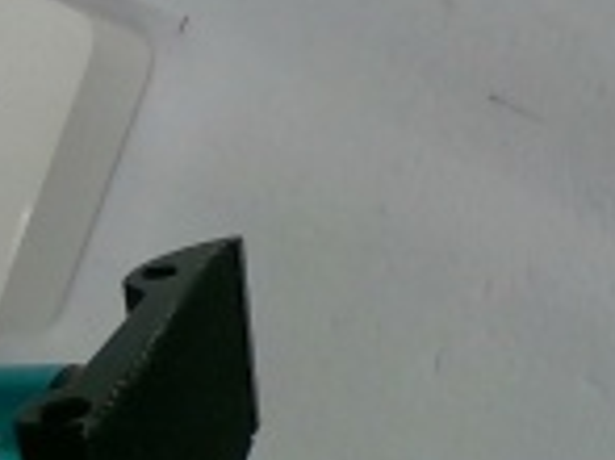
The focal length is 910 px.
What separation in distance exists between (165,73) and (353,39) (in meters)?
0.052

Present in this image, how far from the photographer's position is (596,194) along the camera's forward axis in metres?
0.221

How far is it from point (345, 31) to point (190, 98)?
45 millimetres

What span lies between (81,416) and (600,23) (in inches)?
7.24

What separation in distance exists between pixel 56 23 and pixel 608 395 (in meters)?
0.162

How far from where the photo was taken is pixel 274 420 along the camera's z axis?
0.245 m

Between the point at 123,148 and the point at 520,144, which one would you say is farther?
the point at 123,148

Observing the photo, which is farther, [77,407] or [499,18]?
[499,18]

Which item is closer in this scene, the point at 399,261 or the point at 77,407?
the point at 77,407

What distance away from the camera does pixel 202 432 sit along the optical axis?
0.302ft

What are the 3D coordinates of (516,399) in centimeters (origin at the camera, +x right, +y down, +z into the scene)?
(5.4, 4.3, 22.7)

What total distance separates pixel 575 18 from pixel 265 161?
88mm

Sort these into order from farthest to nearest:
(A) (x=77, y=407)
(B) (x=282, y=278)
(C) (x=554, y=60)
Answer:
(B) (x=282, y=278) → (C) (x=554, y=60) → (A) (x=77, y=407)

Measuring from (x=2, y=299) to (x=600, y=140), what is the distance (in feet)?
0.494

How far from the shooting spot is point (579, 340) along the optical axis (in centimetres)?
22.2

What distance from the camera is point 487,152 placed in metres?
0.228

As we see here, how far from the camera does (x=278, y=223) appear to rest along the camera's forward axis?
244 millimetres

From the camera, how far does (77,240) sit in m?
0.253

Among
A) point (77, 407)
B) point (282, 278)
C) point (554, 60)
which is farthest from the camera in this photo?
point (282, 278)

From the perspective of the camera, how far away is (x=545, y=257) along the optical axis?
0.737 ft

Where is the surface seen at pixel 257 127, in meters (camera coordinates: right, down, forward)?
(-0.012, -0.027, 0.245)

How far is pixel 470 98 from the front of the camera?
229 millimetres

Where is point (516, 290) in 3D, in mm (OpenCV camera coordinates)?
(53, 15, 227)
